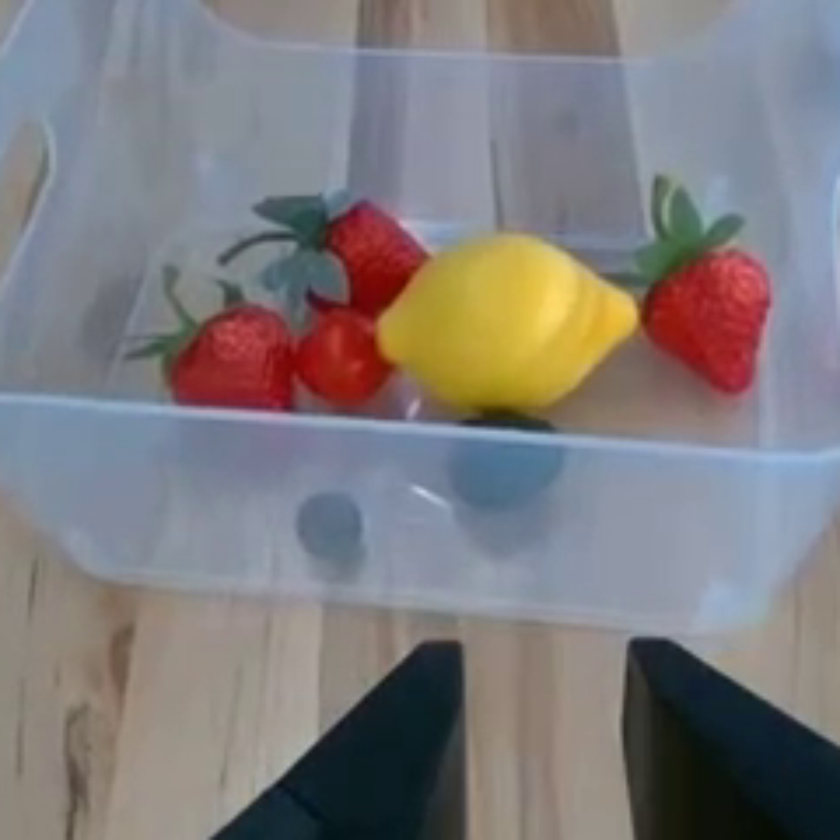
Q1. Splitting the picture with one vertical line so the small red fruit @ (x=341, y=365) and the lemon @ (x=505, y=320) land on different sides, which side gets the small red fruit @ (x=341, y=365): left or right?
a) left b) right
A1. a

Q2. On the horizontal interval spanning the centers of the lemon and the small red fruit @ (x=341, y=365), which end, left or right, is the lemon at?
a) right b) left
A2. a

